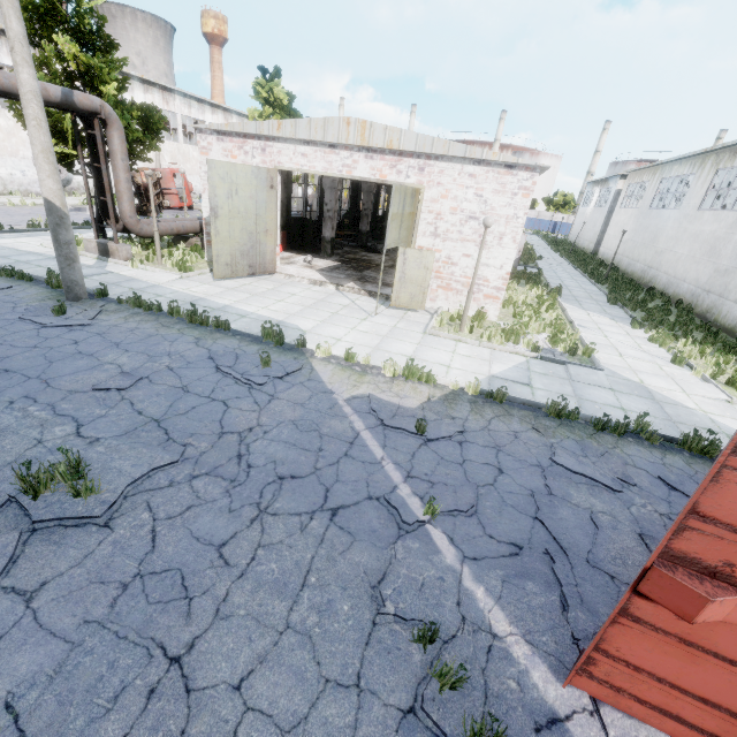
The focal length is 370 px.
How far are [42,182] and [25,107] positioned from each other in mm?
1499

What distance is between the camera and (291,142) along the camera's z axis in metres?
13.2

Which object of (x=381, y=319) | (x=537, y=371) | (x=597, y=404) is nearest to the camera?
(x=597, y=404)

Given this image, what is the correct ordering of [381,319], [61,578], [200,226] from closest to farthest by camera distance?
[61,578] < [381,319] < [200,226]

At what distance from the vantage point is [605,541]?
4840 millimetres

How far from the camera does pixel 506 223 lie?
12125 mm

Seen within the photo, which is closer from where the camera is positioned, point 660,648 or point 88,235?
point 660,648

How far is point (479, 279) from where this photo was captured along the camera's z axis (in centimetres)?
1305

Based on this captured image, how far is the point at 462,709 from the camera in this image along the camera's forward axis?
306cm

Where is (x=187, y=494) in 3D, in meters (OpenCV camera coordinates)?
(-2.33, 1.62, 4.73)

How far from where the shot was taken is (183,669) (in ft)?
10.2

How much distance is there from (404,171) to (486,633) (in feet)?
42.0

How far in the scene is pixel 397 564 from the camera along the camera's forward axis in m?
4.12

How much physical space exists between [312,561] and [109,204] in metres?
15.6

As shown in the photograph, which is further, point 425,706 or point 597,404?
point 597,404

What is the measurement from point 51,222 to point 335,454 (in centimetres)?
956

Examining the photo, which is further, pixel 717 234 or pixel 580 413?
pixel 717 234

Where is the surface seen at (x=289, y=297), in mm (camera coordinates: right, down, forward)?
(-2764, -2482, 12914)

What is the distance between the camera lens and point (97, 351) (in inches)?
306

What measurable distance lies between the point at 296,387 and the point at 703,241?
78.3 feet

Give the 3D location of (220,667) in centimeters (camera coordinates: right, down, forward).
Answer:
(-126, 255, 314)

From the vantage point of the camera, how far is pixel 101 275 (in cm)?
1249

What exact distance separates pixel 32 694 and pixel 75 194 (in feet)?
124
